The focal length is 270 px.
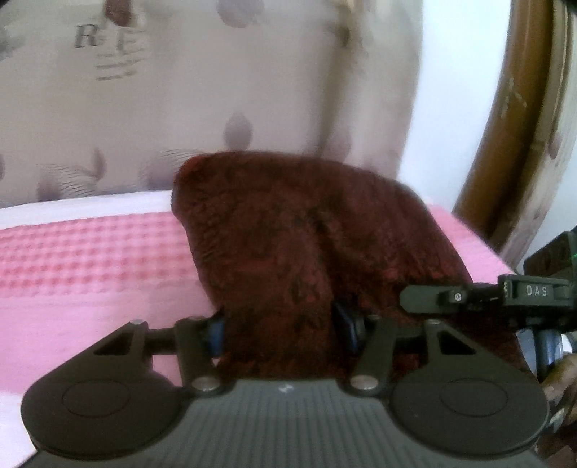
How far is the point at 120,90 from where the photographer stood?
12.74 inches

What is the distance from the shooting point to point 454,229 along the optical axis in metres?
0.58

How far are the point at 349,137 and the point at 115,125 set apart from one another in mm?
440

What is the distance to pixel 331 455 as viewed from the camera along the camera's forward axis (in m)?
0.04

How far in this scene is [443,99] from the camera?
1.820 feet

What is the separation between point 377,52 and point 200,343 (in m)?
0.55

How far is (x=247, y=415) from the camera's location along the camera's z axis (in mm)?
49

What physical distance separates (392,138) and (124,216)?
0.58m

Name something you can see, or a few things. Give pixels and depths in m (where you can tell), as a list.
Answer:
- pink checked bedspread [90,259]: 0.290 m
- dark red floral garment [307,245]
- leaf-print curtain [216,90]: 0.396 m

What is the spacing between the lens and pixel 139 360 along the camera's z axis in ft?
0.21

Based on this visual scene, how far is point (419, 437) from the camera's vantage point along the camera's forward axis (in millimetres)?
39

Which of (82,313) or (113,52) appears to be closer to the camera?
(82,313)

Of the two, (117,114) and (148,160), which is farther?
(148,160)

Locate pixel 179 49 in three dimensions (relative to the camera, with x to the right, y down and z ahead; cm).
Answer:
(-17.7, -30.5, 32.5)

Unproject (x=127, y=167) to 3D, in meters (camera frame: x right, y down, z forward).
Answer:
(-0.296, -0.131, 0.413)

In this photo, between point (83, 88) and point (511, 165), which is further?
point (511, 165)

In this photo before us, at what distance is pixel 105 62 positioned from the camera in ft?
0.92

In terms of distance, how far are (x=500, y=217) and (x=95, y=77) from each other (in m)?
1.53
